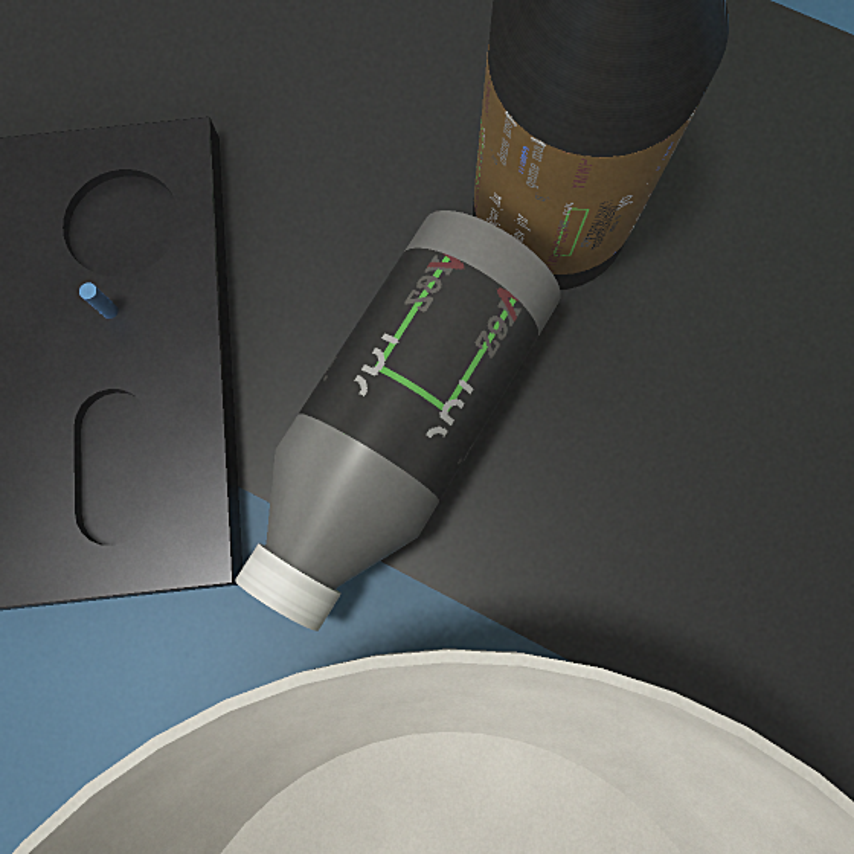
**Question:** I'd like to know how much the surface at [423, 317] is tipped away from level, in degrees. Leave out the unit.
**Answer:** 10

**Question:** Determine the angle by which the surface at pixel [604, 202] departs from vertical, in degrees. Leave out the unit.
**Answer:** 0

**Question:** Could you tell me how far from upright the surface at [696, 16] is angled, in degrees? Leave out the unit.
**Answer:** 28

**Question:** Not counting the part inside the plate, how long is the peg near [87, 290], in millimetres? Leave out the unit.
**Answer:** 18

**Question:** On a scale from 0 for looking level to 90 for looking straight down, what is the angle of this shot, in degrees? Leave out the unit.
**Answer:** 78

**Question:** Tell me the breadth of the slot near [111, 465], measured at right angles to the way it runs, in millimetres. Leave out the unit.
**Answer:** 25

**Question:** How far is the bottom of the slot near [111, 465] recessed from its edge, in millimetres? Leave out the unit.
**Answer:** 6

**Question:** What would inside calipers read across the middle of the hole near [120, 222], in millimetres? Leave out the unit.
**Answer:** 42

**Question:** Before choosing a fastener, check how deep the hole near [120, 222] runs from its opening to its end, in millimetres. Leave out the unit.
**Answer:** 5

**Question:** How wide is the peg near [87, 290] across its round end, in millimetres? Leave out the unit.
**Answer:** 6

